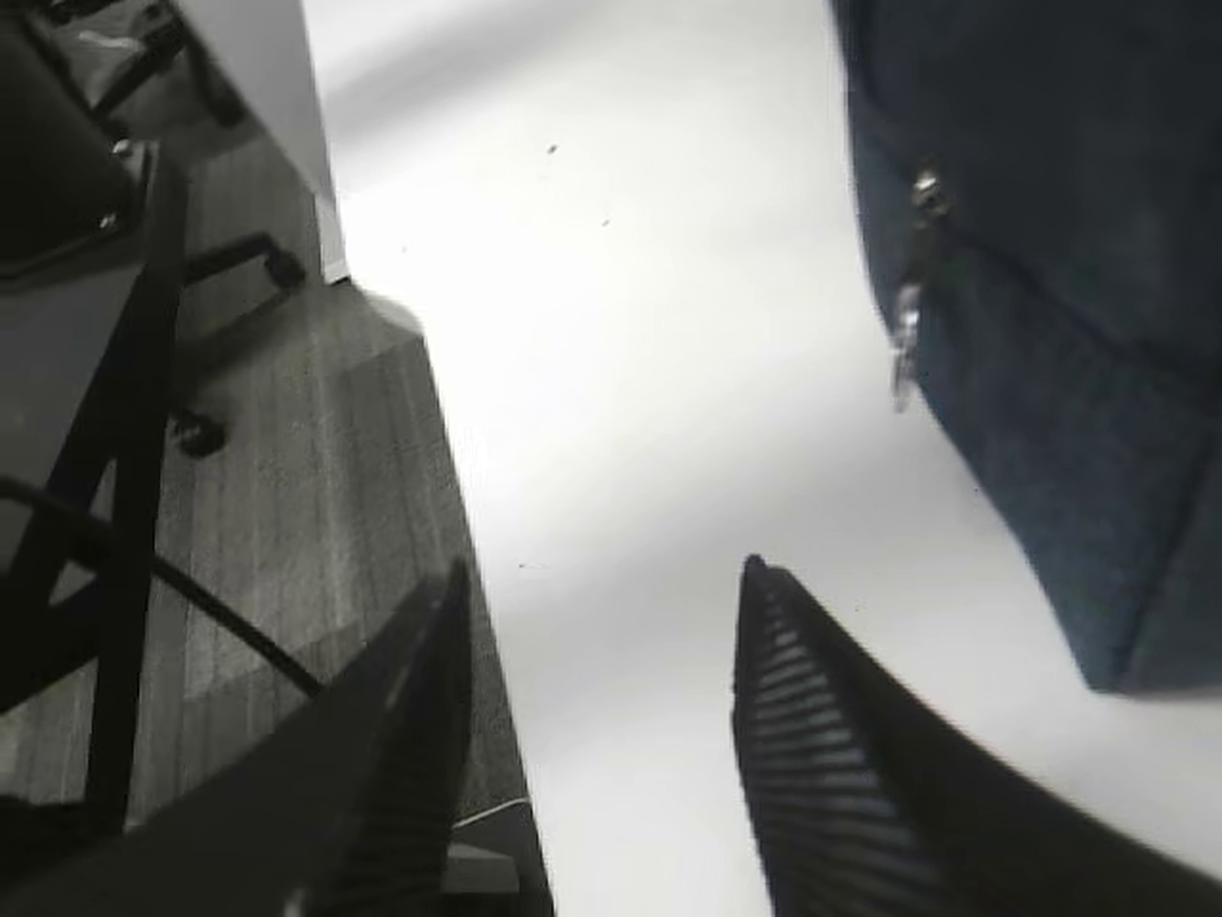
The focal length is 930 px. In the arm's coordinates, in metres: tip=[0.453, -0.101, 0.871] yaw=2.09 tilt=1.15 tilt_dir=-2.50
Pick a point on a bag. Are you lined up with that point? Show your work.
Bag: at (974, 199)
Where the gripper would land if lowered straight down: (733, 845)
Gap right in the picture ~ 0.063 m
Gap up in the picture ~ 0.066 m
Picture right, in the arm's axes = (cos(yaw), sin(yaw)) = (cos(2.09), sin(2.09)) = (-0.496, 0.868)
Picture up, in the arm's axes = (-sin(yaw), cos(yaw)) = (-0.868, -0.496)
Move = gap right * picture right + gap up * picture up = 0.063 * (-0.496, 0.868) + 0.066 * (-0.868, -0.496) = (-0.089, 0.022) m
Target = tip + move = (0.453, -0.101) + (-0.089, 0.022) = (0.364, -0.079) m
Distance to move = sqrt((-0.089)**2 + 0.022**2) = 0.092 m
Lined up (within 0.02 m)? 0.092 >= 0.02, so no
